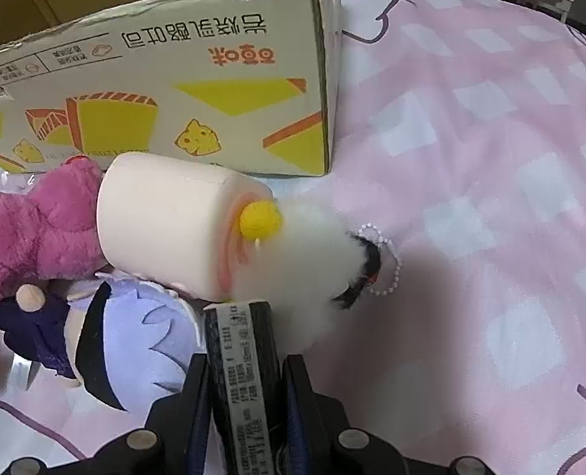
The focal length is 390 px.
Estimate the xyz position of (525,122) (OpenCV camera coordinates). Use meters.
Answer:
(0.153, -0.077, 0.212)

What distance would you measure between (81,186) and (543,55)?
1.165ft

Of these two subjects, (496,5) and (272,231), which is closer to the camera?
(272,231)

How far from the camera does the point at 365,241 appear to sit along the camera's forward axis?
16.0cm

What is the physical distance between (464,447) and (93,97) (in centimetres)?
23.4

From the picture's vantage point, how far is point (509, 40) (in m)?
0.263

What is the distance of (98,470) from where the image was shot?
0.182 ft

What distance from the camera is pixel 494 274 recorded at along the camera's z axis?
17.4 cm

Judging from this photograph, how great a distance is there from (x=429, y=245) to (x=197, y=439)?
0.146 meters

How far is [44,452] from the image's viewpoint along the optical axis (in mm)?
148

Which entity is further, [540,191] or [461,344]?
[540,191]

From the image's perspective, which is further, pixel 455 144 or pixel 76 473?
pixel 455 144

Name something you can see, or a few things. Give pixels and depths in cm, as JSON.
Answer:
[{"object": "narrow dark packet", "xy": [249, 416], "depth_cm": 9.7}, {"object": "purple-haired doll", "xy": [136, 341], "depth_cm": 12.8}, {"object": "cream roll-shaped plush", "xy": [173, 222], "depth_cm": 12.7}, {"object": "white fluffy plush", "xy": [311, 253], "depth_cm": 13.6}, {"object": "pink bear plush", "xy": [23, 234], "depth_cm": 14.7}, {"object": "open cardboard box", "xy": [155, 59], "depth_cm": 13.7}]

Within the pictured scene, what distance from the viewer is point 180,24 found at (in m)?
0.120

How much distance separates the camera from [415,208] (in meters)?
0.195

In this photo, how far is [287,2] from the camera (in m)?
0.111

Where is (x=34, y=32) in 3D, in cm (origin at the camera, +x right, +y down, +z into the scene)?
(-20.6, -17.8, 23.5)

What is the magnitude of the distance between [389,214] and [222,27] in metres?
0.120
